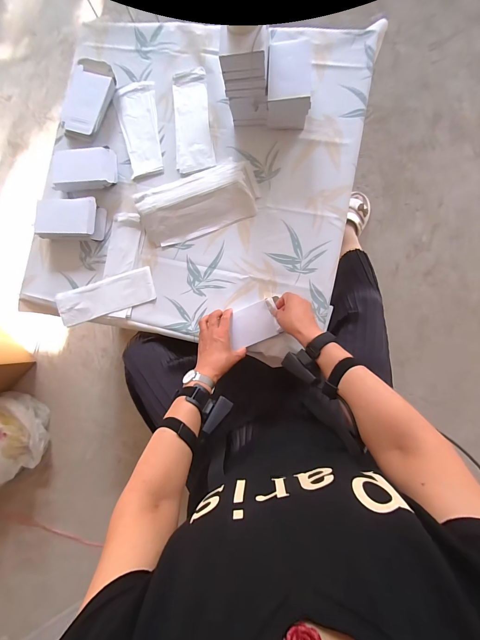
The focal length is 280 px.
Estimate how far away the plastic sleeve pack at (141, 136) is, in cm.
73.4
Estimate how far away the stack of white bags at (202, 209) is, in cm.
67.3
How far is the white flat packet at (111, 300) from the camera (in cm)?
70.5
